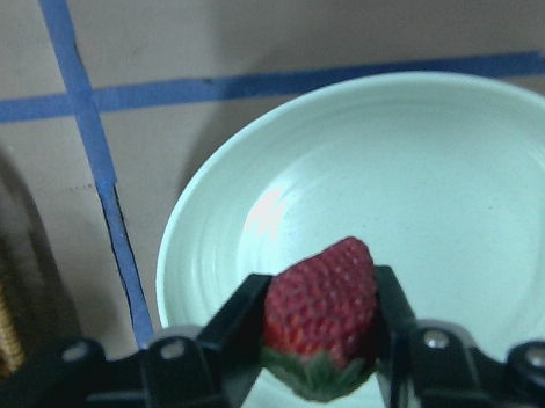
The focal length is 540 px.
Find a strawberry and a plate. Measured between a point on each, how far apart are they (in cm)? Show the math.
Strawberry: at (320, 310), depth ≈ 12.6 cm
Plate: at (478, 188), depth ≈ 22.3 cm
Gap in the image plane ≈ 7.6 cm
Depth gap = 22.3 - 12.6 = 9.7 cm
Distance = √(gap in the image plane² + depth gap²) = √(7.6² + 9.7²) = 12.3 cm
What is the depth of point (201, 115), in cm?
21.7
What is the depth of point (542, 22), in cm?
19.8
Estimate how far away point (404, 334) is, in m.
0.12
